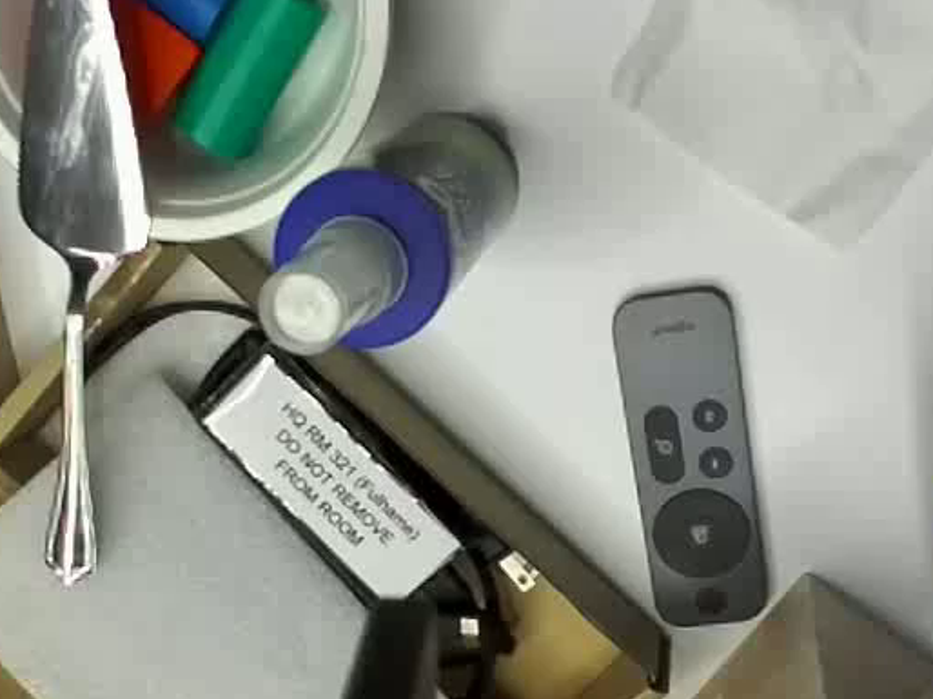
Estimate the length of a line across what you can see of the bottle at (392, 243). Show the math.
Physical size: about 4.8 cm
Edge pixels: (313, 182), (450, 289)
Apparent size = sqrt((450 - 313)^2 + (289 - 182)^2) = 174 px
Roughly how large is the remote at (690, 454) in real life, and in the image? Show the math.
Physical size: about 13.8 cm
Edge pixels: (670, 293), (712, 623)
Apparent size = sqrt((712 - 670)^2 + (623 - 293)^2) = 333 px
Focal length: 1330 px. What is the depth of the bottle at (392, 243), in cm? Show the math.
Depth = focal length * physical size / apparent size = 1330 * 4.8 / 174 = 36.7 cm
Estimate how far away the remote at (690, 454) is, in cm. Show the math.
Depth = focal length * physical size / apparent size = 1330 * 13.8 / 333 = 55.1 cm
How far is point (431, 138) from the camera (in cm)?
44.8
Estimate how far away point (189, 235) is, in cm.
46.0
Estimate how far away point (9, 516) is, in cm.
50.0
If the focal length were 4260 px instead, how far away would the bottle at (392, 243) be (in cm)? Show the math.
Depth = focal length * physical size / apparent size = 4260 * 4.8 / 174 = 117.5 cm
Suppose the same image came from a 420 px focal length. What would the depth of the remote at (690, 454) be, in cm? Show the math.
Depth = focal length * physical size / apparent size = 420 * 13.8 / 333 = 17.4 cm
